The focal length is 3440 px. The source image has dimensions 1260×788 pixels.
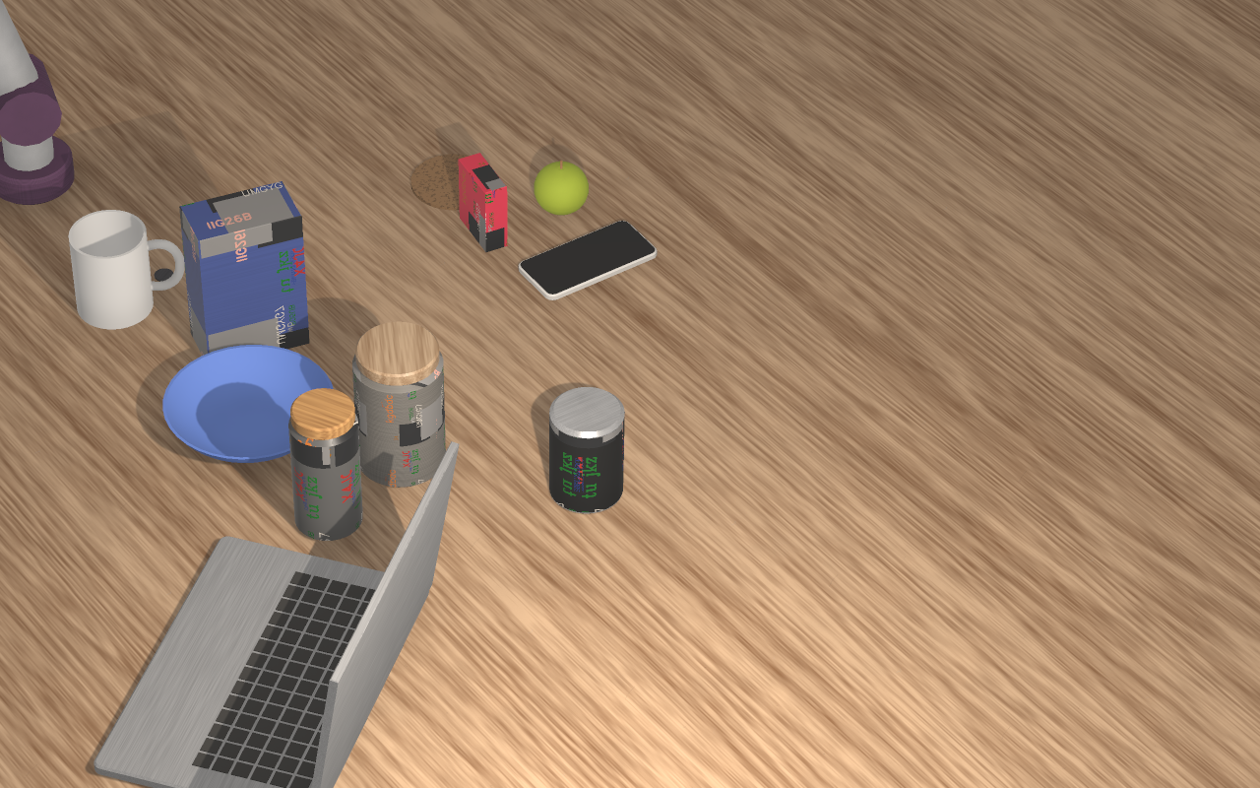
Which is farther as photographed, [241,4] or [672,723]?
[241,4]

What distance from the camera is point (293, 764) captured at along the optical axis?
3152 millimetres

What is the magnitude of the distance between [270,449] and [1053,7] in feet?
3.849

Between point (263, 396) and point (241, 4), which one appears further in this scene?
point (241, 4)

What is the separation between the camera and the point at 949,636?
10.846 feet

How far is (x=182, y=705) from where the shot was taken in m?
3.206

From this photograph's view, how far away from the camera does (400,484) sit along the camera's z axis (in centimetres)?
343.7

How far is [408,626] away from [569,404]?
28.2 cm

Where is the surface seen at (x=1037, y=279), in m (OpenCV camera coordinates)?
(0.438, -0.123, 3.707)

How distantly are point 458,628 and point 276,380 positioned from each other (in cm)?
39.4

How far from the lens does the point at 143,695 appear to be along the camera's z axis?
321.5 centimetres

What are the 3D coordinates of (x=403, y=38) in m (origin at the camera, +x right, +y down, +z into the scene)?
(-0.264, -0.414, 4.013)

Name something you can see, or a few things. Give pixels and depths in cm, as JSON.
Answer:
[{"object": "phone", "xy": [587, 260], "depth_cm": 370.5}, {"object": "mug", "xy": [116, 268], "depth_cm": 356.7}]

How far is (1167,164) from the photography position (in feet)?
12.667

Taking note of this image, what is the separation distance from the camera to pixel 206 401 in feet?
11.566

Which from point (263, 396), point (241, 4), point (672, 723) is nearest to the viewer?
point (672, 723)

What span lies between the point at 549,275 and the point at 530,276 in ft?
0.069

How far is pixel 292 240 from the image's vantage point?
11.515 feet
